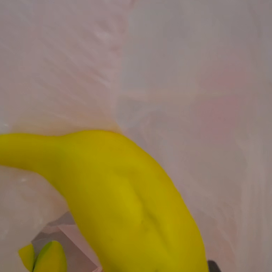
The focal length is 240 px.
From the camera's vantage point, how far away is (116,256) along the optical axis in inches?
2.71

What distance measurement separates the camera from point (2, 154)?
0.091 m

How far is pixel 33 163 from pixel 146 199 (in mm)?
43

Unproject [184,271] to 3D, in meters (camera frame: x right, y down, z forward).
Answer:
(0.014, 0.036, 0.067)

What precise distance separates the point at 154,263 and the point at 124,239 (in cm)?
1.0

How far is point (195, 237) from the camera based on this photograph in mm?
75

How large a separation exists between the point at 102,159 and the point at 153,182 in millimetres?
18

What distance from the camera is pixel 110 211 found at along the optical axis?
70mm

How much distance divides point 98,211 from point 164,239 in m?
0.021

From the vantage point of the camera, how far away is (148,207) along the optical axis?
71 millimetres

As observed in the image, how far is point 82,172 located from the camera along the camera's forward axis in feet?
0.245

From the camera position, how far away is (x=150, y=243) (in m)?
0.066

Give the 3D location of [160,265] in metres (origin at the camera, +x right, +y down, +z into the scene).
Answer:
(0.007, 0.034, 0.065)

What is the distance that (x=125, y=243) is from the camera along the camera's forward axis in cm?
6.8

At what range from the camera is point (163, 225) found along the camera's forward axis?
68mm

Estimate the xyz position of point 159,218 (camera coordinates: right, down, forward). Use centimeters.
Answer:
(0.7, 2.3, 6.9)
